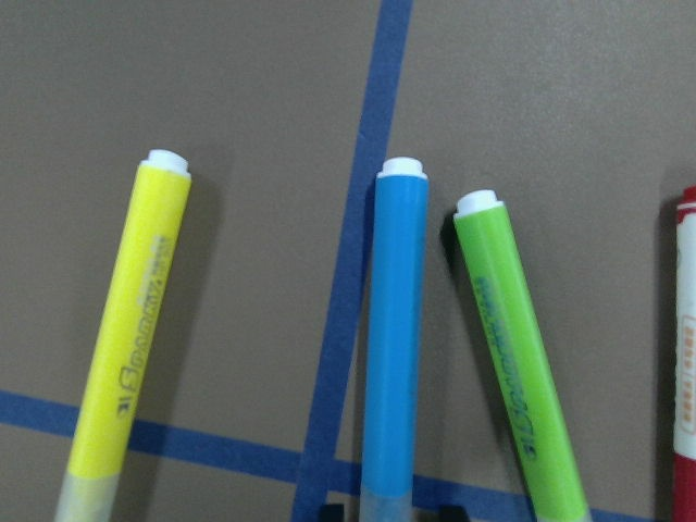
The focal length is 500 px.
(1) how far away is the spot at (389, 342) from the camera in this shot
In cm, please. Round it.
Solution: 14 centimeters
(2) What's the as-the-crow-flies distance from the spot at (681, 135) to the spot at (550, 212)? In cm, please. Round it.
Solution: 5 centimeters
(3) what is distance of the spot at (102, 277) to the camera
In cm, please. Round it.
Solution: 16 centimeters
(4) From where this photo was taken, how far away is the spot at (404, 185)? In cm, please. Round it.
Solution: 14 centimeters
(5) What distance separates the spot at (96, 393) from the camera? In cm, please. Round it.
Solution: 15 centimeters
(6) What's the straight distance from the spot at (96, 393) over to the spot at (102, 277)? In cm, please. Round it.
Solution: 4 centimeters
